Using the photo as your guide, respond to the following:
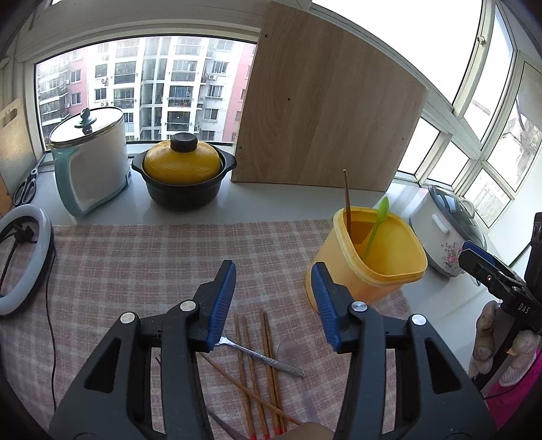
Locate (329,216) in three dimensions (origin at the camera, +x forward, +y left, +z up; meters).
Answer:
(0.475, -0.133, -0.007)

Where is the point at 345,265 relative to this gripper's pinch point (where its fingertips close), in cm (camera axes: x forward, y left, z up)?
(8.6, -8.2, -2.3)

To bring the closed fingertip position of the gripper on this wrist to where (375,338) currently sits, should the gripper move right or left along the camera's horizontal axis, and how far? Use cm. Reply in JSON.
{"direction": "right", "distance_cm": 3.6}

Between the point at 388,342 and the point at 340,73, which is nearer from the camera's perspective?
the point at 388,342

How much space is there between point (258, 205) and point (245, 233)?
3.41 inches

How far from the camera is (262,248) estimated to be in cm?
35.5

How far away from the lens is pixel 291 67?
33.9cm

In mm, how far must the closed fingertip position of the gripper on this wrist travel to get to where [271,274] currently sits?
202

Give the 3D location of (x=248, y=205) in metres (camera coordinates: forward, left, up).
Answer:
(0.429, 0.049, 0.017)

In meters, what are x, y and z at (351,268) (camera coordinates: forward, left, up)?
(0.201, -0.082, -0.057)

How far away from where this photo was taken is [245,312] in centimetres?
26.5

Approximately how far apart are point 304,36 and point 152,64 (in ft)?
1.11

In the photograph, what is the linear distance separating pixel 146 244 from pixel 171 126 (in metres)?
0.33

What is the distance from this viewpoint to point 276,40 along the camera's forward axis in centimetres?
29.6

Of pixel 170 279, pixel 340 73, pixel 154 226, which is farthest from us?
pixel 340 73

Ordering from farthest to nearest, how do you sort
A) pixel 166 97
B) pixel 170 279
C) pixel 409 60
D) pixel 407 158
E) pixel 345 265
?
pixel 407 158, pixel 409 60, pixel 166 97, pixel 170 279, pixel 345 265

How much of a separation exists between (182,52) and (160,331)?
515mm

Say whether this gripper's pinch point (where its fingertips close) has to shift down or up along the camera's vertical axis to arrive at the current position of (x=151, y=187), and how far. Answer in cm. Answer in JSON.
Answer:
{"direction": "up", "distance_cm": 7.9}

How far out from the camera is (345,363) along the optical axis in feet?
0.77

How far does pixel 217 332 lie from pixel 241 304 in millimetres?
215

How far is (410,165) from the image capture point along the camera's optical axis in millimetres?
851

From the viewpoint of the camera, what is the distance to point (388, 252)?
0.988ft

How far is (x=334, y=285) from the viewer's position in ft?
0.30

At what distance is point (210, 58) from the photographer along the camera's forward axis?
0.37m

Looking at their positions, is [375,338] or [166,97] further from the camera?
[166,97]

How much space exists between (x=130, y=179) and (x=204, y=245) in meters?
0.24

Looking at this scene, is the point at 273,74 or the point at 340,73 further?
the point at 340,73
